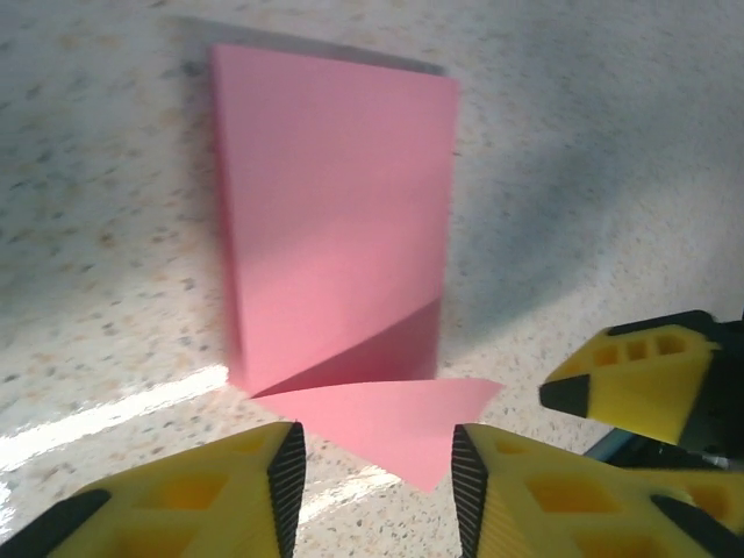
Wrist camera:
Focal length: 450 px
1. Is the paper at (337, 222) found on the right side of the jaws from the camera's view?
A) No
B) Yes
A
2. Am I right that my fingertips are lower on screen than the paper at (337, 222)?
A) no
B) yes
B
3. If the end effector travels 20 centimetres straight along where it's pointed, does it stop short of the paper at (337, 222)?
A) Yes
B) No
B
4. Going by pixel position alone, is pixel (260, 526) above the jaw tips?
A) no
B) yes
A
